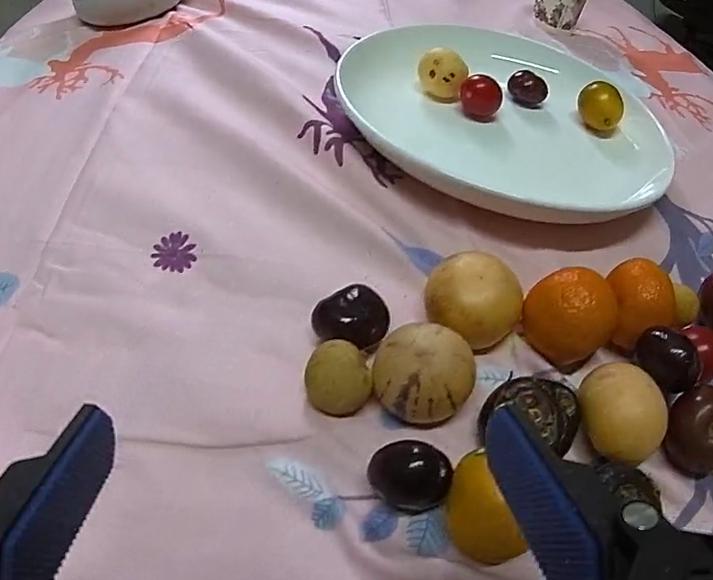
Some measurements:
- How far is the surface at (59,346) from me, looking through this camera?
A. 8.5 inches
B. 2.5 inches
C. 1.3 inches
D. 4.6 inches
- A.
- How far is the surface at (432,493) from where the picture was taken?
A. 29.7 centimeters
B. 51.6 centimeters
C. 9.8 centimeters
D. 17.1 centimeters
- D.
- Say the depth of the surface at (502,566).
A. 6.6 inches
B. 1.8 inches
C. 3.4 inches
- A.
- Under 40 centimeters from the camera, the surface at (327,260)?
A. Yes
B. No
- A.
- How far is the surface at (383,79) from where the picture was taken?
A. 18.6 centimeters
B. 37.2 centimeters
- B.
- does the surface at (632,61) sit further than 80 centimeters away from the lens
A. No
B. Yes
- A.
